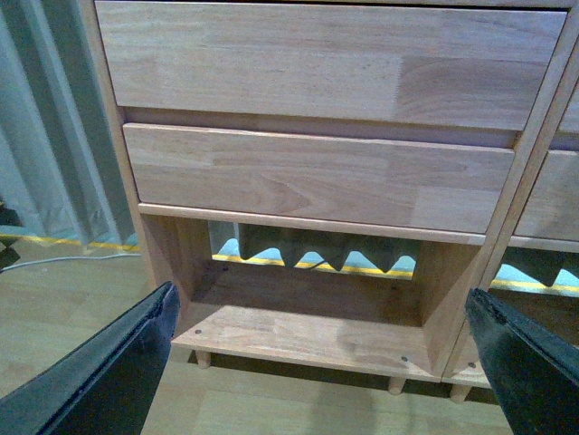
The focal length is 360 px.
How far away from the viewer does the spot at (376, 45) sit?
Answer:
41.3 centimeters
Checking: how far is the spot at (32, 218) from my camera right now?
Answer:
131.4 centimeters
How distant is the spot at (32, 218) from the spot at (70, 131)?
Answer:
44.4 centimeters
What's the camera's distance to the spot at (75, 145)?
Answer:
111.7 centimeters
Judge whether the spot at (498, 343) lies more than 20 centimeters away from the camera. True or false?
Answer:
false
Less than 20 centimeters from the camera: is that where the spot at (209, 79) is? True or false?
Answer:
false
